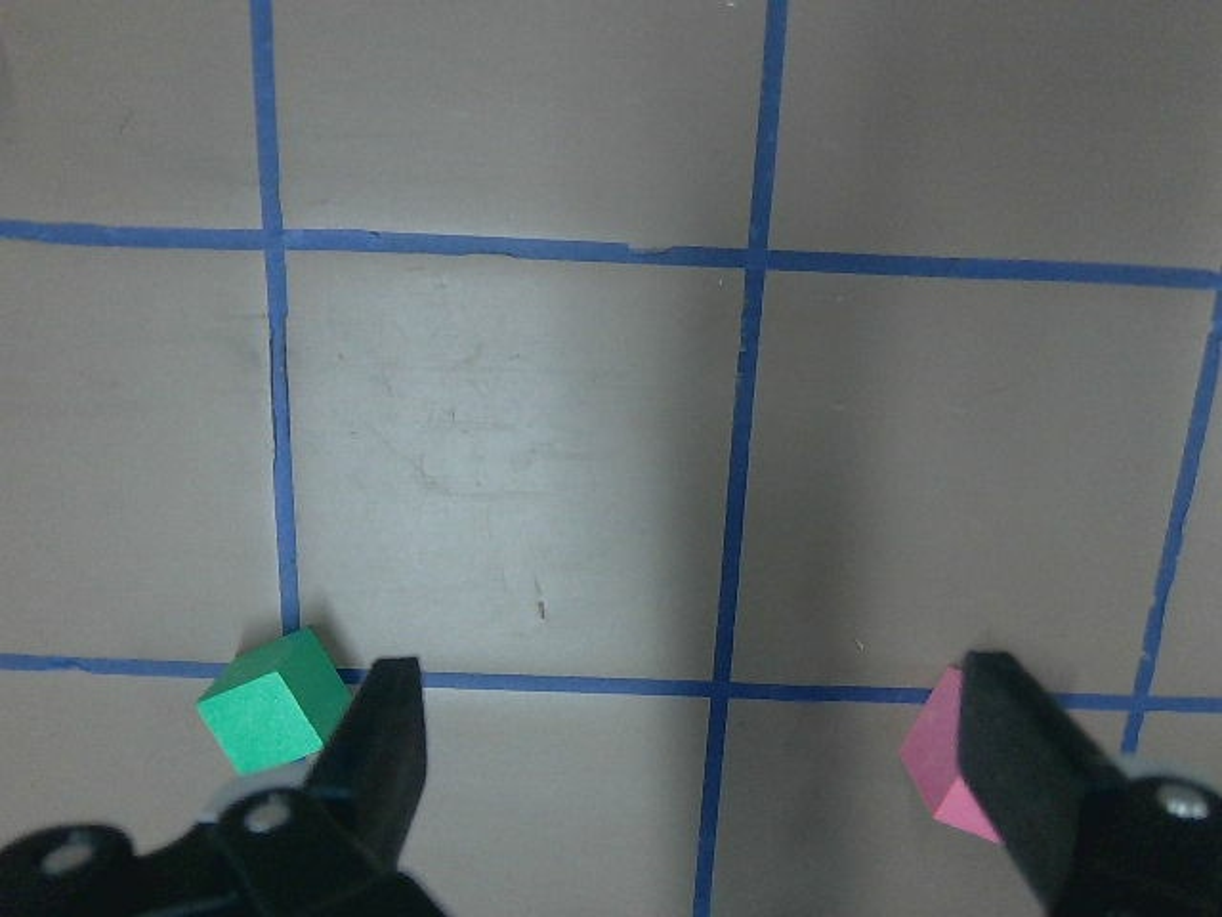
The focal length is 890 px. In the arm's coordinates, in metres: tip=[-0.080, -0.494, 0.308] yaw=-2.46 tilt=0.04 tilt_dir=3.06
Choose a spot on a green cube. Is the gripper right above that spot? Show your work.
Green cube: pixel (273, 707)
Going straight down, the gripper lands at: (646, 392)
Error right in the picture ~ -0.189 m
Error up in the picture ~ -0.149 m
Picture right, in the arm's axes = (cos(yaw), sin(yaw)) = (cos(-2.46), sin(-2.46)) = (-0.777, -0.630)
Picture up, in the arm's axes = (-sin(yaw), cos(yaw)) = (0.630, -0.777)
Move = error right * picture right + error up * picture up = -0.189 * (-0.777, -0.630) + (-0.149) * (0.630, -0.777) = (0.053, 0.235) m
New position = tip + move = (-0.080, -0.494) + (0.053, 0.235) = (-0.027, -0.259) m
Distance to move = sqrt(0.053**2 + 0.235**2) = 0.241 m
Lined up (within 0.02 m)? 0.241 >= 0.02, so no
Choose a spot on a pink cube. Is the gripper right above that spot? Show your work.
Pink cube: pixel (930, 746)
Going straight down, the gripper lands at: (646, 392)
Error right in the picture ~ 0.154 m
Error up in the picture ~ -0.196 m
Picture right, in the arm's axes = (cos(yaw), sin(yaw)) = (cos(-2.46), sin(-2.46)) = (-0.777, -0.630)
Picture up, in the arm's axes = (-sin(yaw), cos(yaw)) = (0.630, -0.777)
Move = error right * picture right + error up * picture up = 0.154 * (-0.777, -0.630) + (-0.196) * (0.630, -0.777) = (-0.243, 0.055) m
New position = tip + move = (-0.080, -0.494) + (-0.243, 0.055) = (-0.323, -0.439) m
Distance to move = sqrt((-0.243)**2 + 0.055**2) = 0.249 m
Lined up (within 0.02 m)? 0.249 >= 0.02, so no
